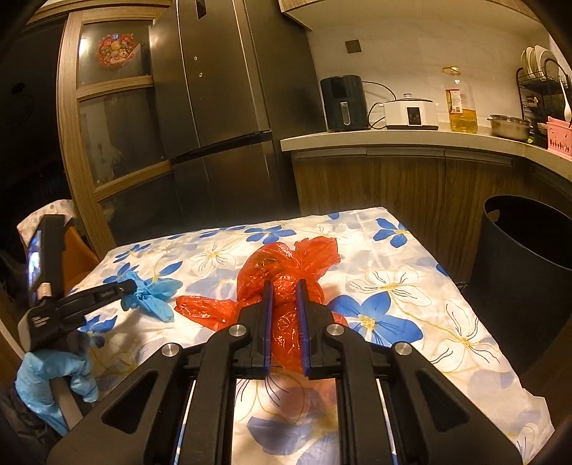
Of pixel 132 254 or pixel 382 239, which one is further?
pixel 132 254

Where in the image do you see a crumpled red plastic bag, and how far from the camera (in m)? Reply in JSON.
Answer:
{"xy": [282, 265], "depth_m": 0.151}

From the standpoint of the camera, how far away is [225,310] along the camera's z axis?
14.4 cm

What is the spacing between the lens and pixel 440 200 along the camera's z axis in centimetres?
63.9

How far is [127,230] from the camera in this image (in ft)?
3.333

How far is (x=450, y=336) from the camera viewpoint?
0.151 meters

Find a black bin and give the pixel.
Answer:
(526, 258)

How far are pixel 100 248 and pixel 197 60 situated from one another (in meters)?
1.032

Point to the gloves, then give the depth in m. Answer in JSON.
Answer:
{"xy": [152, 295], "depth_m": 0.249}

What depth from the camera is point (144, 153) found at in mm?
1067

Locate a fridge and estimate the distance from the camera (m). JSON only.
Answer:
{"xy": [222, 107], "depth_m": 0.768}

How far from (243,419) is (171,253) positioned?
1.152 feet

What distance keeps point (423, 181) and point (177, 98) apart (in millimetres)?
1156

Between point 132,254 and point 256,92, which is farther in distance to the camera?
point 256,92

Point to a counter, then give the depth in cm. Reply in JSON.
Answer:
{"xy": [411, 138], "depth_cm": 59.5}

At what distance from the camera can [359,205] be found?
2.710ft

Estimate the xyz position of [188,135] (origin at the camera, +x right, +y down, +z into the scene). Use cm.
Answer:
(-47.2, -49.0, 93.3)

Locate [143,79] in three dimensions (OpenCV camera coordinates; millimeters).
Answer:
(-850, -936, 876)

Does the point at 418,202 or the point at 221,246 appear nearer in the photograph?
the point at 221,246

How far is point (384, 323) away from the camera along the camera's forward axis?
18.7cm

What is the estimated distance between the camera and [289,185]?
0.928 metres

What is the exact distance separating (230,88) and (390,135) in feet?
2.043
